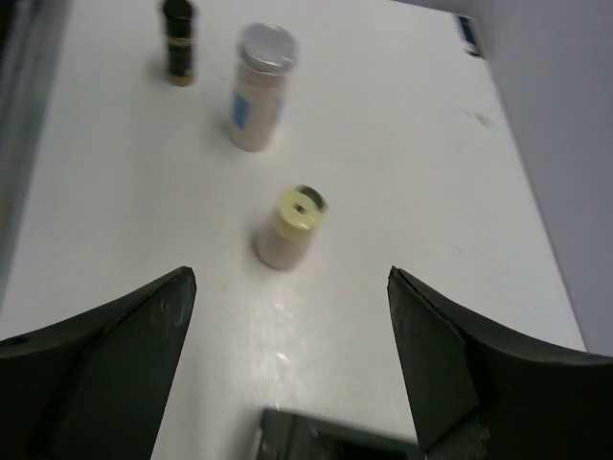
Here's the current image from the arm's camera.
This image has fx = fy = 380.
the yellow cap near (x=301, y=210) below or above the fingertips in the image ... above
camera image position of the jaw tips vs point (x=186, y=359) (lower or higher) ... higher
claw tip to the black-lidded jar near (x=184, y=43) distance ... 41.4 cm
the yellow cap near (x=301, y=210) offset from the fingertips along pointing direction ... 16.4 cm
